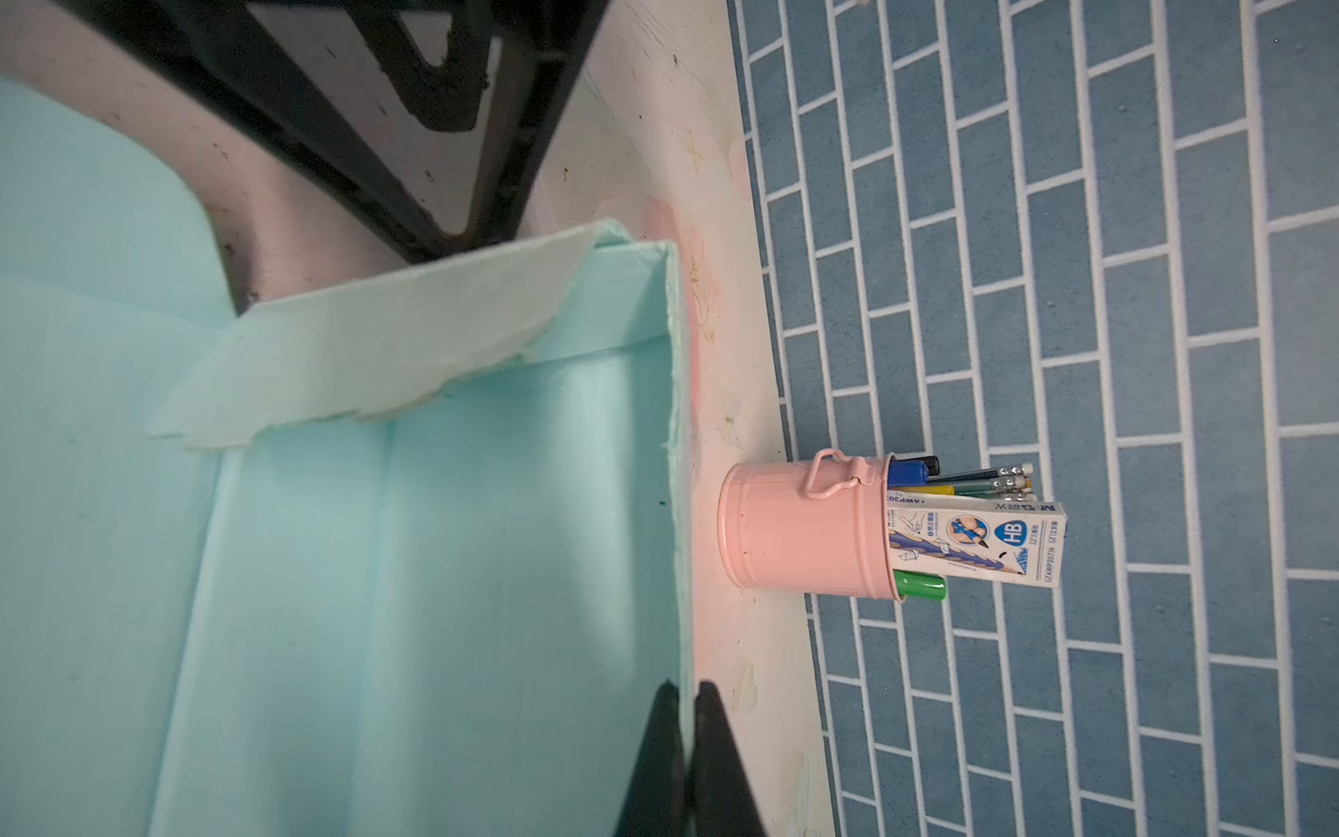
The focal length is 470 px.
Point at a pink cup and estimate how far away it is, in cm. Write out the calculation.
Pixel: (797, 513)
Edges: (718, 523), (883, 523)
Apparent span = 883 - 718 = 165 px
Physical span ≈ 11.3 cm
Depth = focal length × physical span / apparent span = 470 × 11.3 / 165 = 32.2 cm
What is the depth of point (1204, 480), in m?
0.348
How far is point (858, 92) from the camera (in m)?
0.431
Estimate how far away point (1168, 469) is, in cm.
35.7
